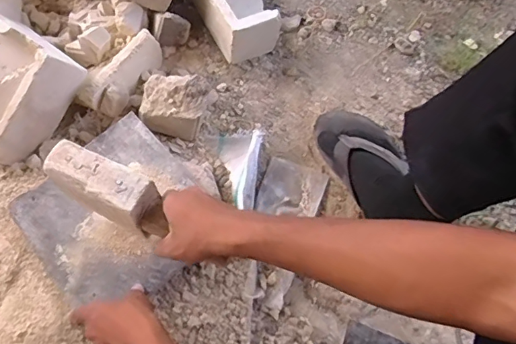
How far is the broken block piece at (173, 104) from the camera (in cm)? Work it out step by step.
Edge pixels: (140, 102), (215, 102)
True span ≈ 12.5 cm
Span in pixels = 215 - 140 = 75 px
Focal length ≈ 460 px
Distance = focal length · true span / span in pixels = 460 · 12.5 / 75 = 76.7 cm
